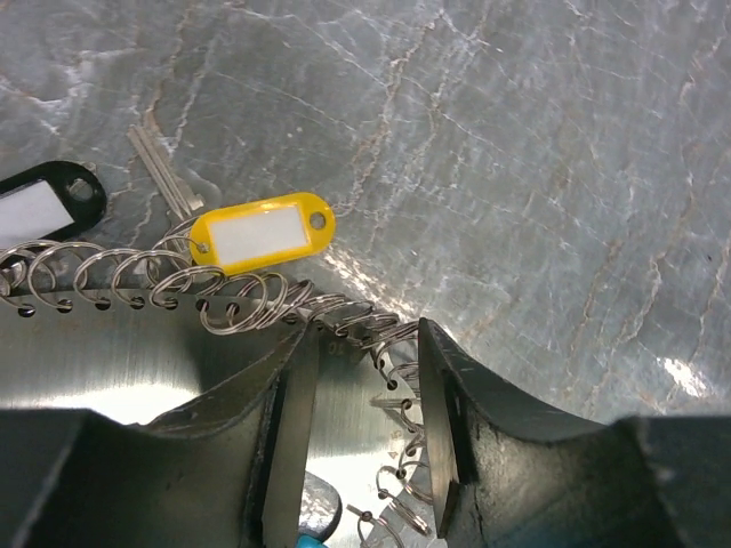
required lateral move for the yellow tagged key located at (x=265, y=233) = Left
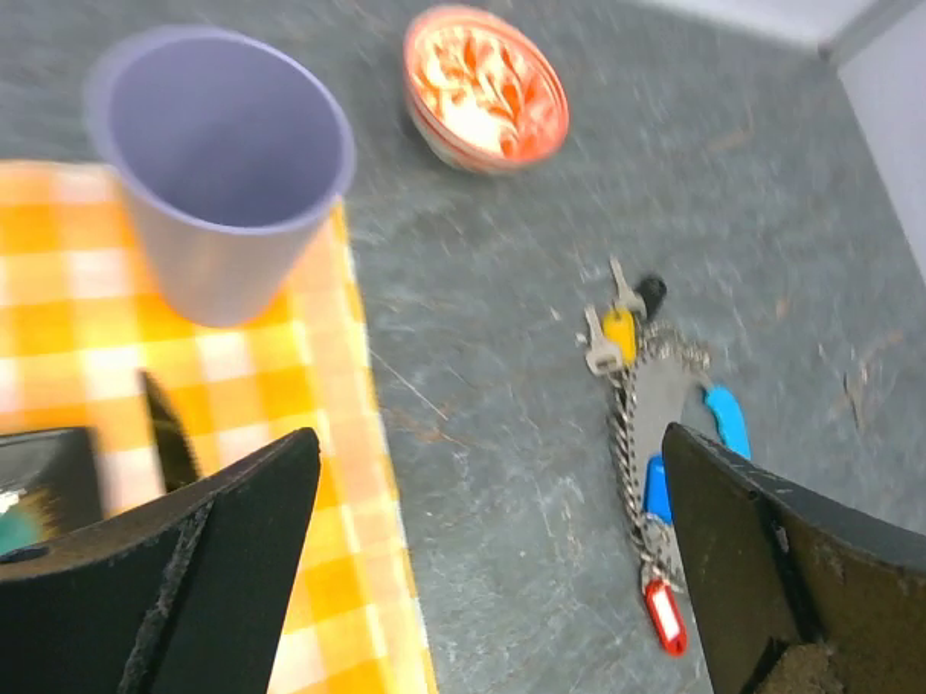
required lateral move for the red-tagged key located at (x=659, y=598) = Right
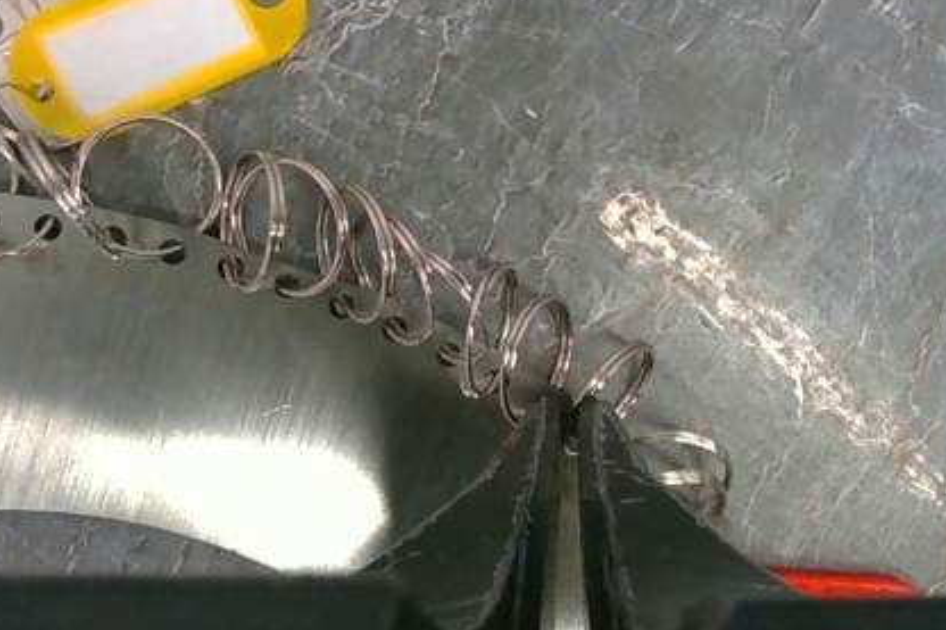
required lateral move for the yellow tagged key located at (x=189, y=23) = Left
